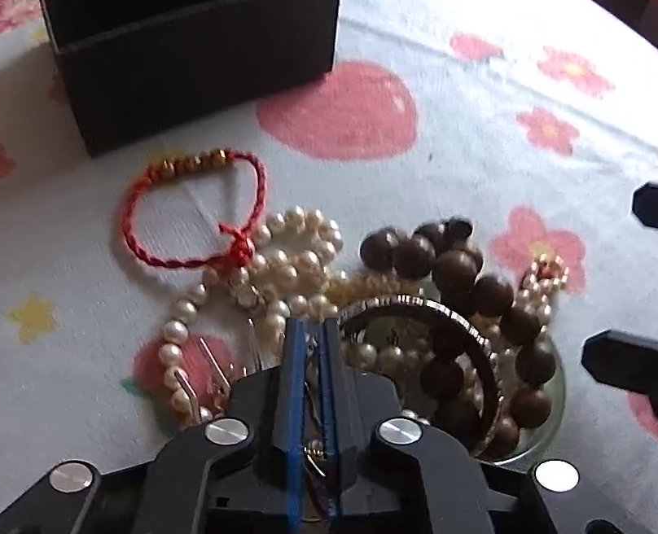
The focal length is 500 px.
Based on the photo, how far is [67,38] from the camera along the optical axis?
0.765 ft

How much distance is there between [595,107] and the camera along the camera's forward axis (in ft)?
0.82

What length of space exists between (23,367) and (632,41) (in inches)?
16.84

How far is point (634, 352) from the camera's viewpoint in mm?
107

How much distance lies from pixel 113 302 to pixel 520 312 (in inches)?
5.33

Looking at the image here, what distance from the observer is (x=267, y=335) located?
15.7cm

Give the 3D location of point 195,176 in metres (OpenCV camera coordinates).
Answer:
(-0.055, -0.037, 0.199)

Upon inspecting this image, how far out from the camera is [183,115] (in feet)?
0.68

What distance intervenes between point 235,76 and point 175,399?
0.14 metres

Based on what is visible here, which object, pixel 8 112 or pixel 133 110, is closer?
pixel 133 110

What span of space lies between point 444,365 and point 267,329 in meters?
0.06

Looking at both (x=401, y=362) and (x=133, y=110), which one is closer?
(x=401, y=362)

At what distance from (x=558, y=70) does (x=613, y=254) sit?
13.7 cm

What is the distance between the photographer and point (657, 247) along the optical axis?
0.20 meters

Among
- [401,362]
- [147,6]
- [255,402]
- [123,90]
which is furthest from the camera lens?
[147,6]

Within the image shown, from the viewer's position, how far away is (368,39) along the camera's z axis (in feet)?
0.86

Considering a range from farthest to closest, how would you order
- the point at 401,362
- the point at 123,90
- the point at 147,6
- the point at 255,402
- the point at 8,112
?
the point at 147,6
the point at 8,112
the point at 123,90
the point at 401,362
the point at 255,402

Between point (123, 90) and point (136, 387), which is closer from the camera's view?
point (136, 387)

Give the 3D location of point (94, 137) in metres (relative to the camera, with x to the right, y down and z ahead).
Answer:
(-0.099, -0.053, 0.190)

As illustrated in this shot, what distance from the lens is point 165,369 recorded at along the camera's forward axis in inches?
6.08

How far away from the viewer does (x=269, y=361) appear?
15.7 cm

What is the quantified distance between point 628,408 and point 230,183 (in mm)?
179

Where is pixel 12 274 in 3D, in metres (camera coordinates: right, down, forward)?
(-0.121, 0.006, 0.165)
